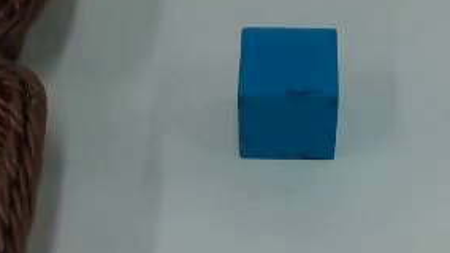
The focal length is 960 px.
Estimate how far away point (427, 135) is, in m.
0.509
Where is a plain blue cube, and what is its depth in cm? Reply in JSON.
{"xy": [286, 64], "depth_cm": 47.5}
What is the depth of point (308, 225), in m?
0.472
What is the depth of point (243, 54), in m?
0.481
